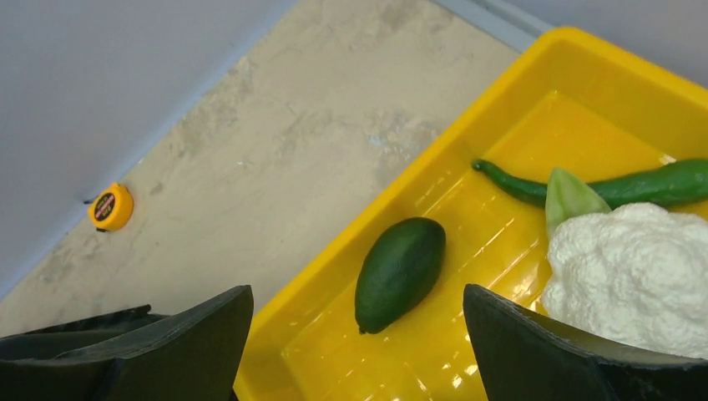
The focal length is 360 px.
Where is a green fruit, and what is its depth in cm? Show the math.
Location: (399, 275)
Endpoints: (360, 331), (433, 220)
Span in pixels = √((433 − 360)² + (331 − 220)²) = 133 px
Actual span ≈ 10.2 cm
Distance from the camera = focal length × actual span / span in pixels = 360 × 10.2 / 133 = 27.6 cm
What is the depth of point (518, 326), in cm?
9.6
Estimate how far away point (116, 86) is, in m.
0.447
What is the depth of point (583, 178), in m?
0.282
